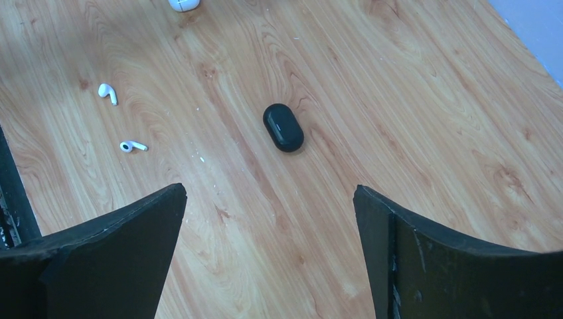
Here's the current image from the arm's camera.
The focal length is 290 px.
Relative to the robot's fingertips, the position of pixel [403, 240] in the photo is lower.
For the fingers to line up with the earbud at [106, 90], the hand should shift 22.5 cm left.
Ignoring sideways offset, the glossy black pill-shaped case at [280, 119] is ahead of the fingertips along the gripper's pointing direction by 18.5 cm.
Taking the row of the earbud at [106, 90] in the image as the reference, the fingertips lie below it.
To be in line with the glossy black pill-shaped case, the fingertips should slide 0.8 cm right.
